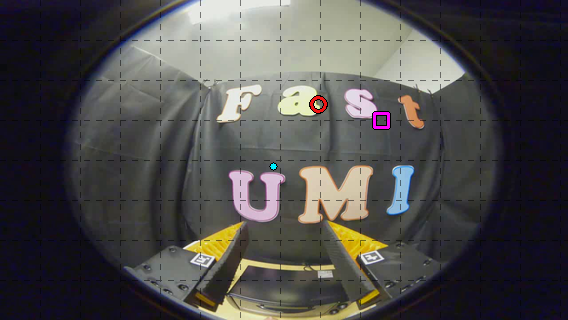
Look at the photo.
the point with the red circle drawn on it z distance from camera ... 29.0 in
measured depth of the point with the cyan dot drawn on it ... 28.1 in
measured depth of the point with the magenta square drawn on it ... 26.0 in
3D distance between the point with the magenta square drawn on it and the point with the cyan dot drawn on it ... 26.5 in
